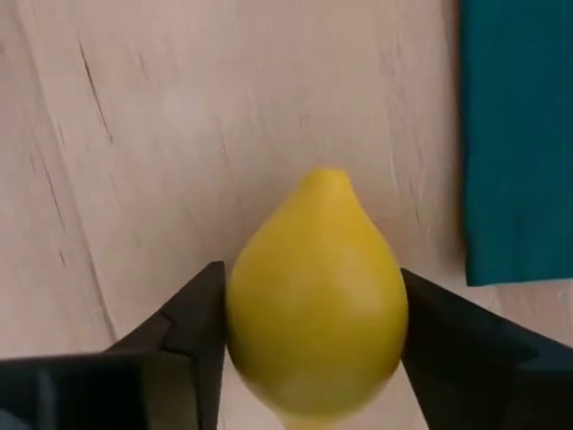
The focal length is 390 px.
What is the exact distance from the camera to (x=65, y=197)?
0.11 metres

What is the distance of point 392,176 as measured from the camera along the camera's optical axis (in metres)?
0.11

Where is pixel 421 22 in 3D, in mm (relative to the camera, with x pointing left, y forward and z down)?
(-37, 106, -52)

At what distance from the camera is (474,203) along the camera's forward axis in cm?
11.3

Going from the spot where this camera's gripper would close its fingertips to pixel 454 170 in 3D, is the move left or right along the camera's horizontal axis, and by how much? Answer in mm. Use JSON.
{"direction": "right", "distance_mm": 41}

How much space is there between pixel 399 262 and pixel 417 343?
29mm

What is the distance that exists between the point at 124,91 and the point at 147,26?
0.060ft

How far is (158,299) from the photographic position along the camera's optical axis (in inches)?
4.58

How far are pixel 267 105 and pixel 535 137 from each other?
7.5cm

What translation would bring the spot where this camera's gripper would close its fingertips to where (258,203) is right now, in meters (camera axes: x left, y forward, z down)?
(0.015, 0.003, -0.022)

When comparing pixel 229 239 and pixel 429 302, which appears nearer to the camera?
pixel 429 302

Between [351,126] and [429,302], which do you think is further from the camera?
[351,126]

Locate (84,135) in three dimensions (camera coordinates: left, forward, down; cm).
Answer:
(5.7, 10.8, -2.2)

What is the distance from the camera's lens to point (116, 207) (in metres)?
0.11

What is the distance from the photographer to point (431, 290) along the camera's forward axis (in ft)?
0.30

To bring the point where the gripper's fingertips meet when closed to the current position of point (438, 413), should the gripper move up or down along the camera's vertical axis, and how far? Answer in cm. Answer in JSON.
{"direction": "down", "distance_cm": 2.5}

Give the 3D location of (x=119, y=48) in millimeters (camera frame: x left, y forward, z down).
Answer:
(46, 105, -46)

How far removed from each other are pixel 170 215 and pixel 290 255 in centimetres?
4.5

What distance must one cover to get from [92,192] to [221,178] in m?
0.04

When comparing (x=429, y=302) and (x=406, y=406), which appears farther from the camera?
(x=406, y=406)

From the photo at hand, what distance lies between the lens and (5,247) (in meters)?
0.11

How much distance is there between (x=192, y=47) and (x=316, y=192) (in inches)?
2.14

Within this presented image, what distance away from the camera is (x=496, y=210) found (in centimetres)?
11.3

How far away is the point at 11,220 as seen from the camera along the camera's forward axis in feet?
0.36

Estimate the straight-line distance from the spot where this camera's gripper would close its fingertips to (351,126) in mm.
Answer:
46
